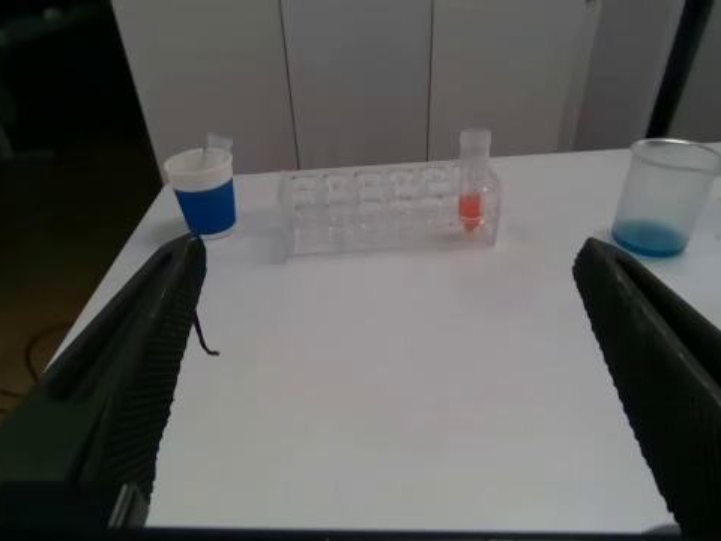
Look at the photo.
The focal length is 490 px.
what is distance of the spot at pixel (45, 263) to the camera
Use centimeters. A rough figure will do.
199
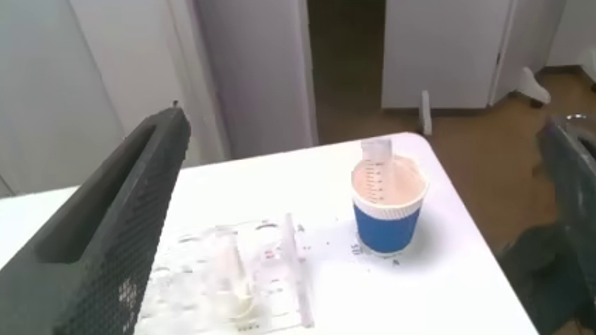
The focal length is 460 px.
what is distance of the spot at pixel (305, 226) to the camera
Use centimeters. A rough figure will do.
52
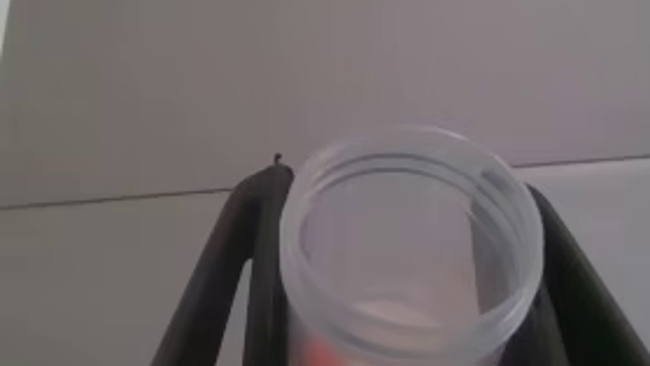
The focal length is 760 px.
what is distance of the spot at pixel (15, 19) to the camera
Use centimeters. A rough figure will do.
127
